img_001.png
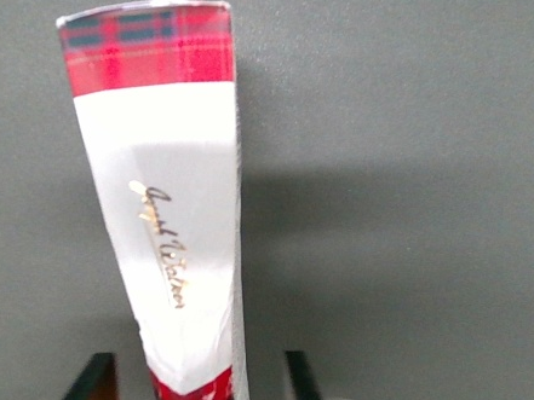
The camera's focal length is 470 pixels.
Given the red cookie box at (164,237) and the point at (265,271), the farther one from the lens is the point at (265,271).
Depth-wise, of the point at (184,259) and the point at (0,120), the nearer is the point at (184,259).
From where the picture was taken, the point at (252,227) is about 22.1 centimetres away.
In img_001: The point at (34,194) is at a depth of 21.4 centimetres.
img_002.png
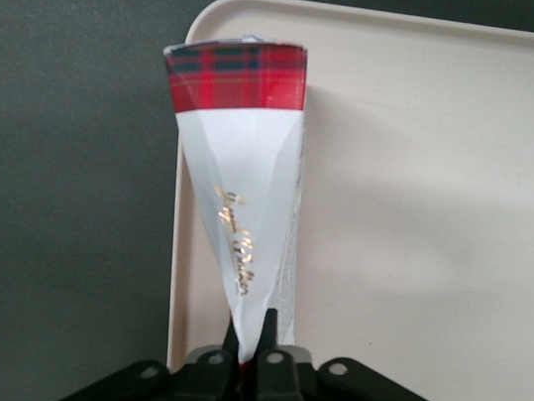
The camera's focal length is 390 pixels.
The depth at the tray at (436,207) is 24.0 centimetres.
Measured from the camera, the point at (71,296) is 24.4 centimetres away.
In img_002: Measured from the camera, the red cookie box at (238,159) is 12.3 centimetres away.
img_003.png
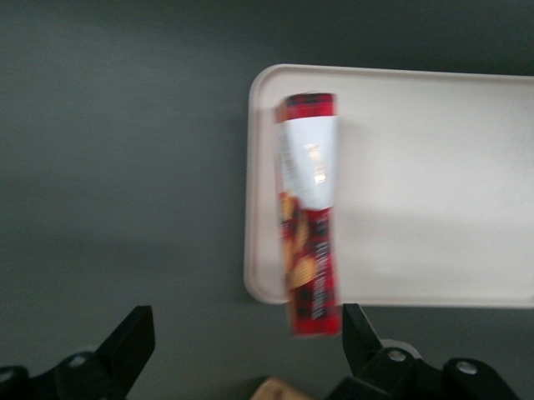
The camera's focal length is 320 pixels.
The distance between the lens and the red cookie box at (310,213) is 25.8 centimetres.
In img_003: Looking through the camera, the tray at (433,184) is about 36.7 centimetres away.
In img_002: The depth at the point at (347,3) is 21.5 centimetres.
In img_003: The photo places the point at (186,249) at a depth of 36.6 centimetres.
